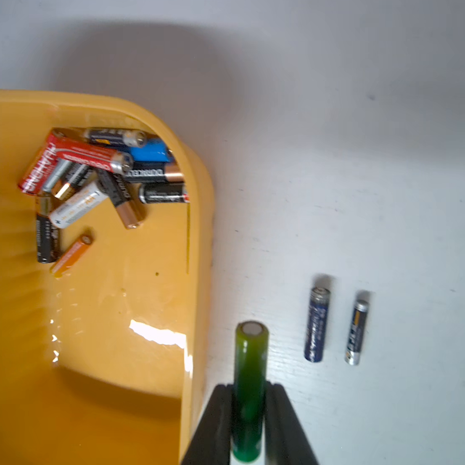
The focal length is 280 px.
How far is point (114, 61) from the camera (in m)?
0.197
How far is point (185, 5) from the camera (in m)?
0.182
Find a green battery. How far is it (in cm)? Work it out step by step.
Pixel: (251, 331)
Edges: (247, 462), (252, 320)
Apparent span = √((252 - 247)² + (462 - 320)²) = 142 px
Real span ≈ 4.4 cm
Distance = focal length × real span / apparent span = 280 × 4.4 / 142 = 8.7 cm
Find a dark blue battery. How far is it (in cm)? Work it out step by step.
Pixel: (321, 296)
Edges: (311, 361), (321, 287)
Apparent span = √((321 - 311)² + (361 - 287)²) = 75 px
Real span ≈ 4.9 cm
Distance = focal length × real span / apparent span = 280 × 4.9 / 75 = 18.3 cm
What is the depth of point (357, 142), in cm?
17.7
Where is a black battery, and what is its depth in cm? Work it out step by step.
Pixel: (360, 306)
Edges: (351, 364), (362, 300)
Apparent span = √((362 - 351)² + (364 - 300)²) = 65 px
Real span ≈ 4.3 cm
Distance = focal length × real span / apparent span = 280 × 4.3 / 65 = 18.5 cm
